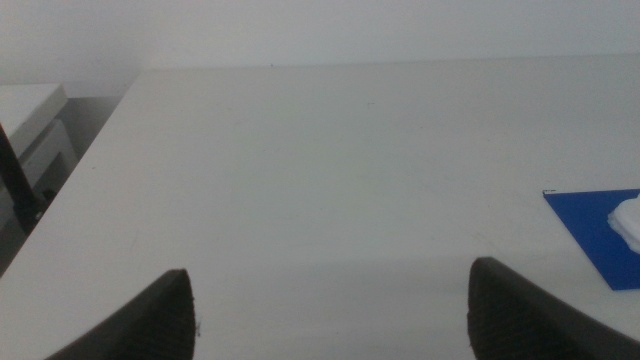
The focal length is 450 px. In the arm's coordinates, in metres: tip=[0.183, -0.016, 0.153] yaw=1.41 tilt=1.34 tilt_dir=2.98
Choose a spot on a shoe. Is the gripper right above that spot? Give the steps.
Shoe: pixel (629, 222)
Going straight down, the gripper lands: below the picture
Offset right in the picture ≈ 0.208 m
Offset up in the picture ≈ 0.157 m
Picture right, in the arm's axes = (cos(yaw), sin(yaw)) = (cos(1.41), sin(1.41)) = (0.160, 0.987)
Picture up, in the arm's axes = (-sin(yaw), cos(yaw)) = (-0.987, 0.160)
Move = offset right × picture right + offset up × picture up = 0.208 × (0.160, 0.987) + 0.157 × (-0.987, 0.160) = (-0.122, 0.230) m
Target = tip + move = (0.183, -0.016) + (-0.122, 0.230) = (0.061, 0.214) m
Length of the move = √((-0.122)² + 0.230²) = 0.260 m
Lined up (within 0.02 m)? 0.260 ≥ 0.02, so no
